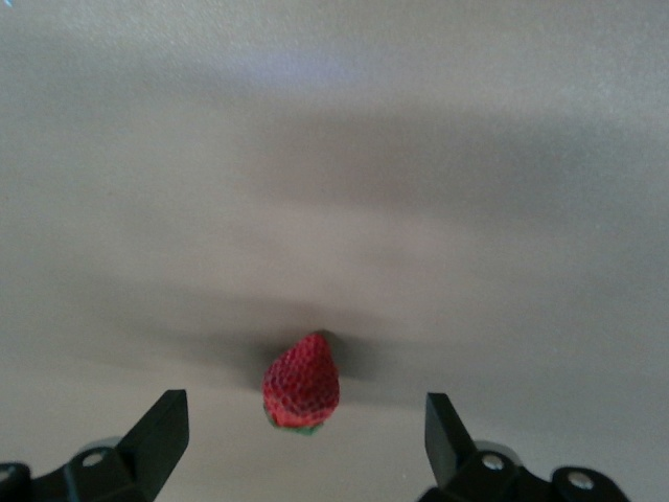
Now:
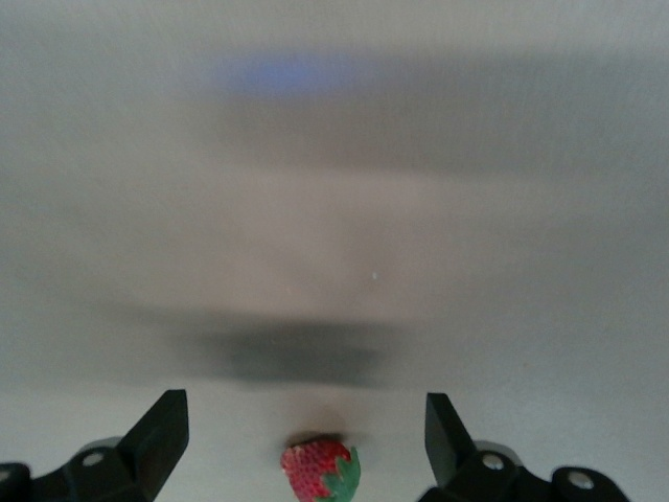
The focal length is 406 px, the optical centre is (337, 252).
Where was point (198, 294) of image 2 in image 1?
[277, 473]
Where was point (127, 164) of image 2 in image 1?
[250, 394]
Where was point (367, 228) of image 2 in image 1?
[407, 447]
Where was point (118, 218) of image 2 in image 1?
[234, 422]
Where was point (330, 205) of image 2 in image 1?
[384, 431]
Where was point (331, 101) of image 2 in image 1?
[396, 377]
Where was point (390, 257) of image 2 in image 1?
[420, 465]
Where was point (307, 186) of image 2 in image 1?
[370, 419]
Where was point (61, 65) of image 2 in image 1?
[224, 340]
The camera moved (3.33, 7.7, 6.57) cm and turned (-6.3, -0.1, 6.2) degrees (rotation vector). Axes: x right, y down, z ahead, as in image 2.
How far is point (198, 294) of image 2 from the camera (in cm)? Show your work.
Match in image 1: (277, 473)
Lens distortion: small
With the camera's turn undone = (277, 473) rotated by (6.3, 0.1, -6.2) degrees = (301, 423)
Disparity in y = 423 - 294 = 129 px
Pixels from centre = 423 - 252 = 171 px
Depth = (focal length * move down - pixels from centre * move ahead) / disparity = (406 * 7.7 - 171 * 6.57) / 129 = (3126.2 - 1123.47) / 129 = 2002.73 / 129 = 15.5 cm
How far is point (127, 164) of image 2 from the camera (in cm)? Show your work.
Match in image 1: (250, 394)
Lens distortion: small
With the camera's turn undone = (250, 394) rotated by (6.3, 0.1, -6.2) degrees = (267, 354)
Disparity in y = 354 - 164 = 190 px
Pixels from centre = 354 - 252 = 102 px
Depth = (focal length * move down - pixels from centre * move ahead) / disparity = (406 * 7.7 - 102 * 6.57) / 190 = (3126.2 - 670.14) / 190 = 2456.06 / 190 = 12.9 cm
